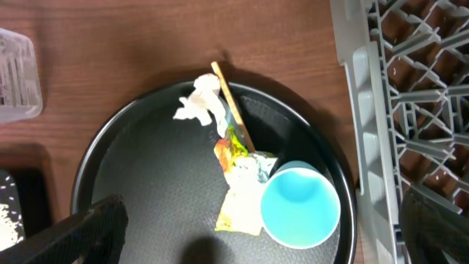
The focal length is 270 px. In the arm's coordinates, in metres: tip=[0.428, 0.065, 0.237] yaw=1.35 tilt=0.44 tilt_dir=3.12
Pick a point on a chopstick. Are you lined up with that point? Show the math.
Chopstick: at (216, 68)
Going straight down, the gripper lands at: (281, 145)
Error right in the image ≈ -0.075 m
Error up in the image ≈ 0.091 m
Image right, in the arm's axes = (cos(yaw), sin(yaw)) = (cos(1.35), sin(1.35)) = (0.219, 0.976)
Image up, in the arm's axes = (-sin(yaw), cos(yaw)) = (-0.976, 0.219)
Move = error right · image right + error up · image up = -0.075 · (0.219, 0.976) + 0.091 · (-0.976, 0.219) = (-0.105, -0.053) m
New position = tip + move = (0.428, 0.065) + (-0.105, -0.053) = (0.323, 0.012) m
Length of the move = √((-0.105)² + (-0.053)²) = 0.118 m
Lined up (within 0.02 m)? 0.118 ≥ 0.02, so no
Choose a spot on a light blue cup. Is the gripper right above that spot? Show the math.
Light blue cup: at (301, 204)
Going straight down, the gripper lands at: (281, 145)
Error right in the image ≈ 0.024 m
Error up in the image ≈ -0.069 m
Image right, in the arm's axes = (cos(yaw), sin(yaw)) = (cos(1.35), sin(1.35)) = (0.219, 0.976)
Image up, in the arm's axes = (-sin(yaw), cos(yaw)) = (-0.976, 0.219)
Move = error right · image right + error up · image up = 0.024 · (0.219, 0.976) + (-0.069) · (-0.976, 0.219) = (0.073, 0.008) m
New position = tip + move = (0.428, 0.065) + (0.073, 0.008) = (0.501, 0.073) m
Length of the move = √(0.073² + 0.008²) = 0.073 m
Lined up (within 0.02 m)? 0.073 ≥ 0.02, so no
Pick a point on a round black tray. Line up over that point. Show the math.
Round black tray: at (150, 162)
Going straight down, the gripper lands at: (281, 145)
Error right in the image ≈ -0.173 m
Error up in the image ≈ -0.025 m
Image right, in the arm's axes = (cos(yaw), sin(yaw)) = (cos(1.35), sin(1.35)) = (0.219, 0.976)
Image up, in the arm's axes = (-sin(yaw), cos(yaw)) = (-0.976, 0.219)
Move = error right · image right + error up · image up = -0.173 · (0.219, 0.976) + (-0.025) · (-0.976, 0.219) = (-0.013, -0.174) m
New position = tip + move = (0.428, 0.065) + (-0.013, -0.174) = (0.415, -0.109) m
Length of the move = √((-0.013)² + (-0.174)²) = 0.174 m
Already lined up (within 0.02 m)? 0.174 ≥ 0.02, so no
